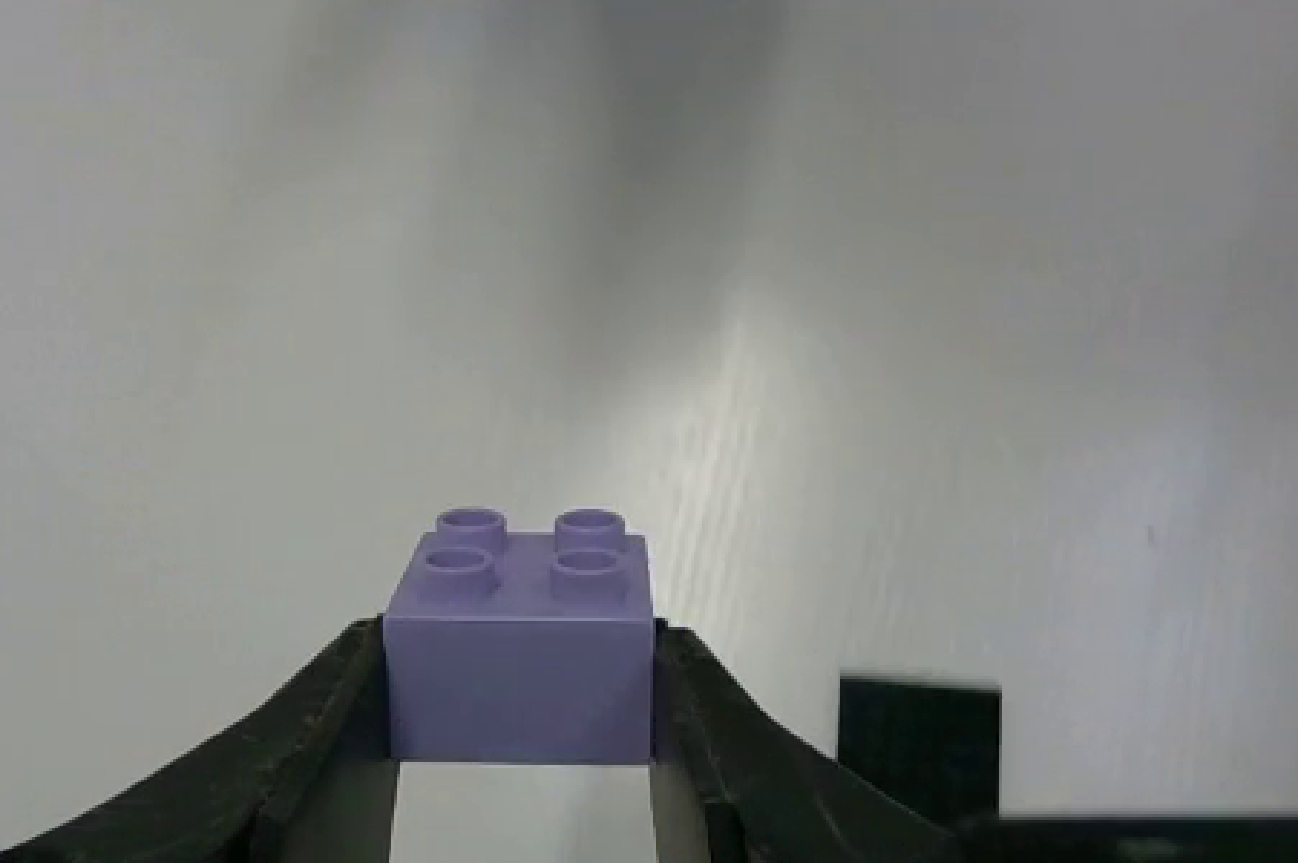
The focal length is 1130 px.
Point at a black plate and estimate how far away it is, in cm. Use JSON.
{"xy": [916, 746], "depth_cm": 33.4}
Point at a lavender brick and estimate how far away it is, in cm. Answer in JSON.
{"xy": [522, 631], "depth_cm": 12.7}
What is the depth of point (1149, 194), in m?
0.375
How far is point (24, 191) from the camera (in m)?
0.418
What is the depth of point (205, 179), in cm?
41.1
